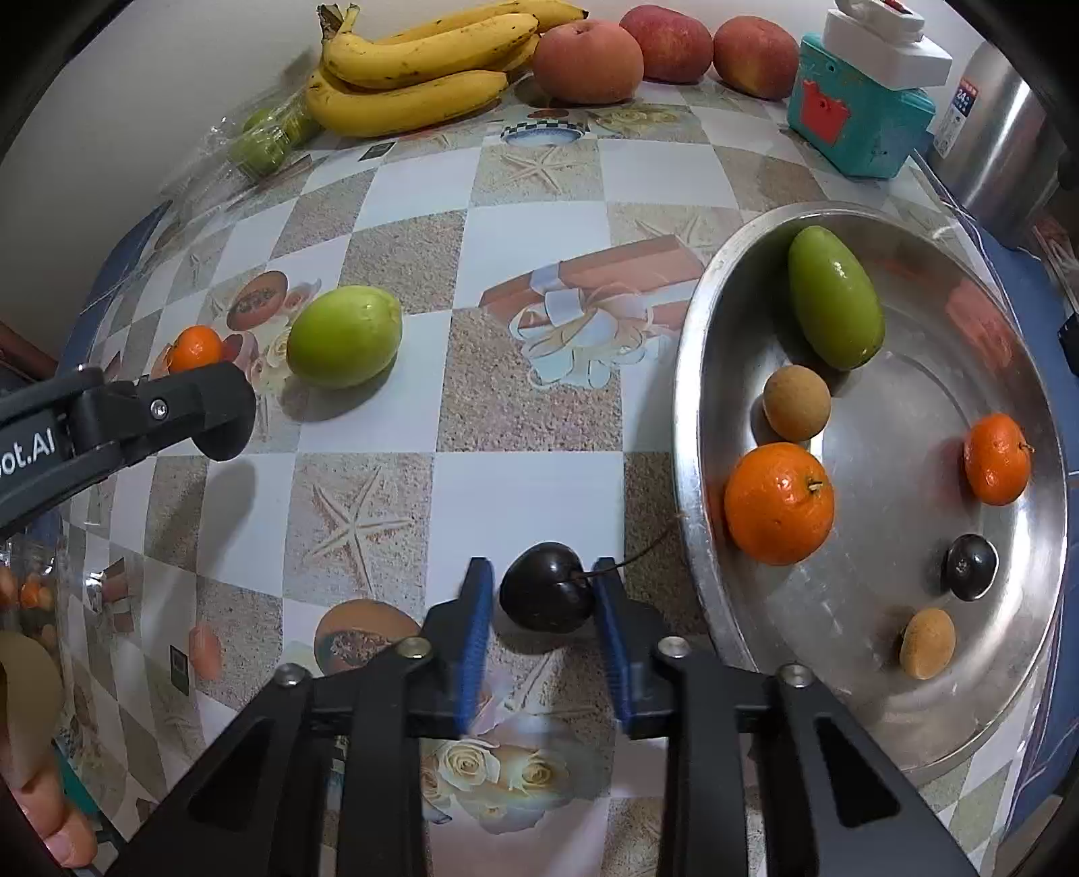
In an upside-down mirrored copy of this picture, flipped only top to bottom, which half holds the long green fruit at (837, 307): left or right? Answer: Right.
If my eyes are on the long green fruit at (837, 307) and I'm where the camera is, should I glance right or left to spot the stemmed dark cherry at (548, 589)? Answer: Left.
